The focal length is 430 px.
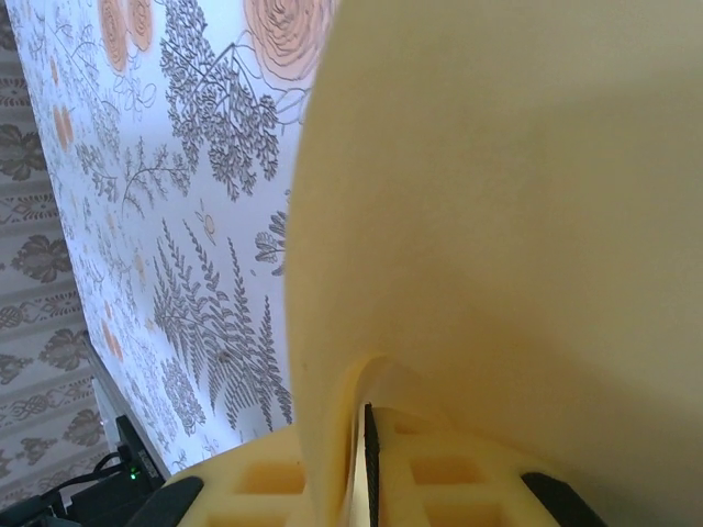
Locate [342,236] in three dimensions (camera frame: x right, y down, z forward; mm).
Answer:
(-3, -6, 93)

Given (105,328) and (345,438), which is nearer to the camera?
(345,438)

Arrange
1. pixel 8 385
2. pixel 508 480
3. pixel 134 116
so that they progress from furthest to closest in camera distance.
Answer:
1. pixel 8 385
2. pixel 134 116
3. pixel 508 480

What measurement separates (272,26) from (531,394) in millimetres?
101

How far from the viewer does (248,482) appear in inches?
2.60

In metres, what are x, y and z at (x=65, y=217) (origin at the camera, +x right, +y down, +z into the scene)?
(-0.320, -0.050, 0.470)

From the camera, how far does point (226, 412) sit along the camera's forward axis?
0.669 ft

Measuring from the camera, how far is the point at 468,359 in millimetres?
77

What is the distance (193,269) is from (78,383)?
608 mm

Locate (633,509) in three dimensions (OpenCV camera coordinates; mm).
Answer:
(42, 37, 63)

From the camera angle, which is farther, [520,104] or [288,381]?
[288,381]

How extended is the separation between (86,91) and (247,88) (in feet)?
0.682

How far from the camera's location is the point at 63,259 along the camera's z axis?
0.597 meters

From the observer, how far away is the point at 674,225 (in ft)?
0.169

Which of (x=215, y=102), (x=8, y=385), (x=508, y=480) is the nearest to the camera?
(x=508, y=480)

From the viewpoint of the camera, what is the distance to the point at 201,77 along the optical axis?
0.465 ft

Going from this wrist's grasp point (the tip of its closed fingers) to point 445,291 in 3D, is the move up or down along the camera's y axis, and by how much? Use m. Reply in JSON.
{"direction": "up", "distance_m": 0.030}

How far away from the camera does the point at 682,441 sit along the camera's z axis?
0.057 metres

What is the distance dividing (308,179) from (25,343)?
0.679 meters

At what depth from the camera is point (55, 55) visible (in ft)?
1.012

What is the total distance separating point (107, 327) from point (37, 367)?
294mm

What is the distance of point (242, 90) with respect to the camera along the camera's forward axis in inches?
4.90

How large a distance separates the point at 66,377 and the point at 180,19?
0.671m

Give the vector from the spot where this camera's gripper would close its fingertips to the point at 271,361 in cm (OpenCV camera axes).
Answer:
(-3.1, -0.1, 5.9)

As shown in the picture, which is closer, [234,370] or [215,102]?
[215,102]

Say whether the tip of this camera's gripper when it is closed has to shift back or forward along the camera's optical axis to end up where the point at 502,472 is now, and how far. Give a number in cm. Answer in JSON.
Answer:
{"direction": "back", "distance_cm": 3.1}

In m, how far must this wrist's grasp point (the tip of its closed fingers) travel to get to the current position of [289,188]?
0.064
